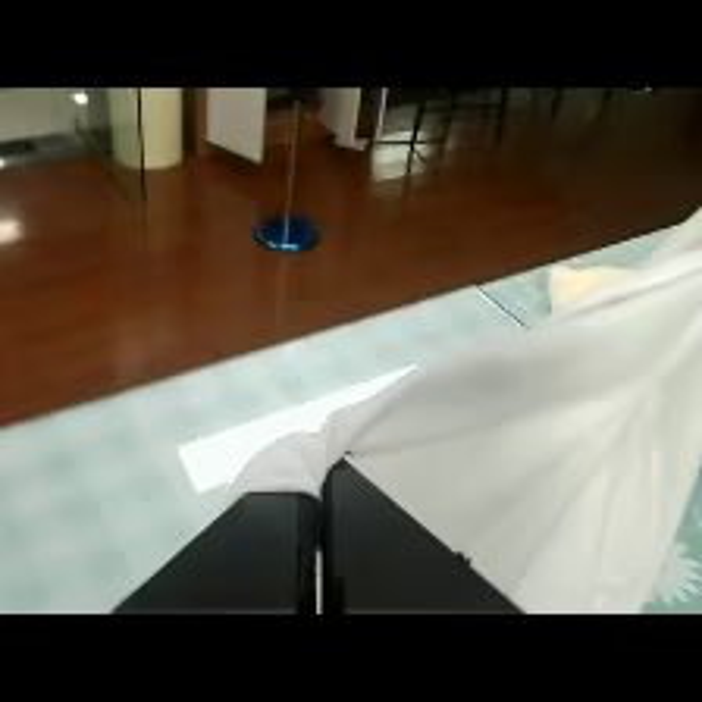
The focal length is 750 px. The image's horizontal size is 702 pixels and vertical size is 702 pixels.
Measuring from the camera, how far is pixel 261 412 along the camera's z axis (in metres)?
0.94

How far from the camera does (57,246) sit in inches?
101.41

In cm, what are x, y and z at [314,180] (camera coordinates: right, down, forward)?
(-5.1, -76.8, 315.8)

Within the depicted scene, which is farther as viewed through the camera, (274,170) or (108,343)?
(274,170)

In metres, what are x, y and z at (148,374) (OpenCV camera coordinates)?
(-0.503, 0.032, 2.126)

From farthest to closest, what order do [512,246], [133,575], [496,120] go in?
[496,120]
[512,246]
[133,575]

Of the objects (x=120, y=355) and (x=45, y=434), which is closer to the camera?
(x=45, y=434)

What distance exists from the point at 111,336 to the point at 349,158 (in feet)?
5.17

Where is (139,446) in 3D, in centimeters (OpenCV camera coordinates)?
(-21.8, 9.7, 87.5)

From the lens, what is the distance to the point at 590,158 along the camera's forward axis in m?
3.63

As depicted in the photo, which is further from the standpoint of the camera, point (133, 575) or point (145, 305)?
point (145, 305)

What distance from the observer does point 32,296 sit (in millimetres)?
2345

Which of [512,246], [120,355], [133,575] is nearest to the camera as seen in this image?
[133,575]

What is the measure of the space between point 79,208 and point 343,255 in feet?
3.24

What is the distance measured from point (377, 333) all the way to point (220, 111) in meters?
2.22

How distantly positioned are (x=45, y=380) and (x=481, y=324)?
1.37m

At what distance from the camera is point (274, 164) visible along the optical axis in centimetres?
322.1

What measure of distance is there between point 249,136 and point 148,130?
393 millimetres

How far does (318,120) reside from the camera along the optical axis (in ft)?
11.12

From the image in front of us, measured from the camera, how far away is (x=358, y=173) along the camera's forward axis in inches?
127.87

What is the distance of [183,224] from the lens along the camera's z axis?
2.77m

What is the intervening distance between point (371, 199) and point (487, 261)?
1.916 ft

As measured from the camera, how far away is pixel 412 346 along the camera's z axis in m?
1.07
